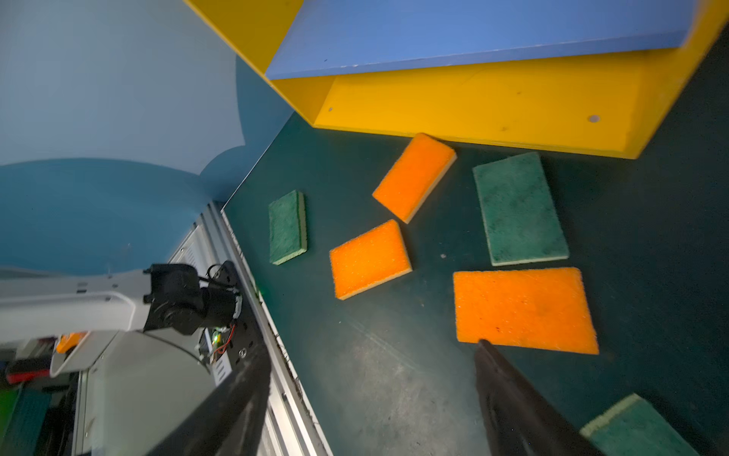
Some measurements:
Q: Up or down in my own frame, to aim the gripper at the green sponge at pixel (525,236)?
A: down
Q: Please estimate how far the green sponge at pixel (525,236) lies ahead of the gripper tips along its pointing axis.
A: about 0.167 meters
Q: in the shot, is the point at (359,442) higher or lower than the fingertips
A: lower
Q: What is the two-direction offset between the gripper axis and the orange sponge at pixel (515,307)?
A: right: 0.149 meters and down: 0.110 meters
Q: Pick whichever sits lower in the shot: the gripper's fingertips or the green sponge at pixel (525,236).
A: the gripper's fingertips
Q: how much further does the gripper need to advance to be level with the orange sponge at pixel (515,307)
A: about 0.122 meters
